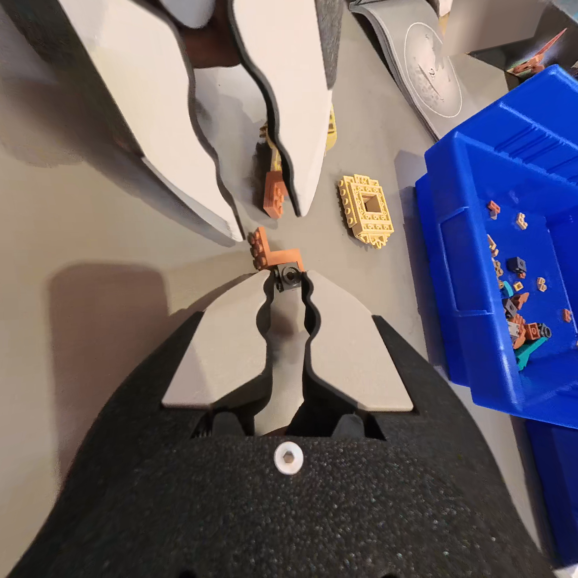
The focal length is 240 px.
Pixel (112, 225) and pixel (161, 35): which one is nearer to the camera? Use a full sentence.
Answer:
In the comparison between pixel (112, 225) and pixel (161, 35), the closer to the camera is pixel (161, 35).
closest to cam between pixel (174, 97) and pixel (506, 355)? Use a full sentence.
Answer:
Weighing pixel (174, 97) against pixel (506, 355) for camera distance, the nearer is pixel (174, 97).
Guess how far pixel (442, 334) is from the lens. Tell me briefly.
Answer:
The image puts pixel (442, 334) at a depth of 21.0 cm.
